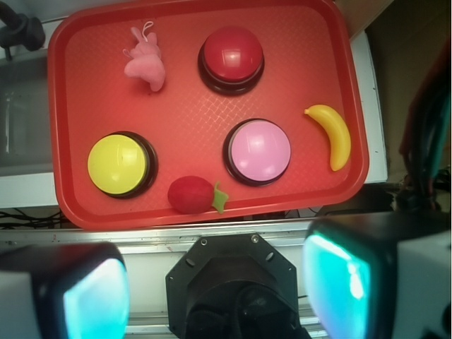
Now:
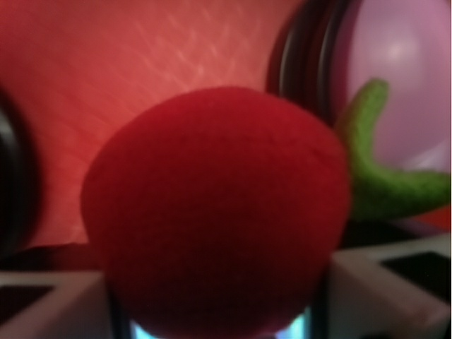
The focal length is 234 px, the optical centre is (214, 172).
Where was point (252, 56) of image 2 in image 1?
[217, 139]
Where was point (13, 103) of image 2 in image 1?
[151, 146]
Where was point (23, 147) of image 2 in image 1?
[153, 158]
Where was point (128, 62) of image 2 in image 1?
[183, 139]
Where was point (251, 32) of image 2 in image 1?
[217, 133]
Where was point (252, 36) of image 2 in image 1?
[217, 133]
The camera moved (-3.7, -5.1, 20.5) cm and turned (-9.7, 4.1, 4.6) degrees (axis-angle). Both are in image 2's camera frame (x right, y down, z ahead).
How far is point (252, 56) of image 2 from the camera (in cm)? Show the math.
Same point in image 1: (217, 139)
Lens distortion: small
Without the rotation = (217, 139) rotated by (9.7, -4.1, -4.6) degrees = (196, 98)
Parallax in x = 196 - 252 = -56 px
Pixels from centre = 196 - 214 = -18 px
Depth = (focal length · move right - pixels from centre · move ahead) / parallax = (234 · (-3.7) - (-18) · 20.5) / (-56) = (-865.8 - (-369)) / (-56) = -496.8 / (-56) = 8.9 cm
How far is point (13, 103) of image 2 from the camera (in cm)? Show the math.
Same point in image 1: (151, 146)
Lens distortion: too large to triangulate
Estimated depth ≈ 7.2 cm
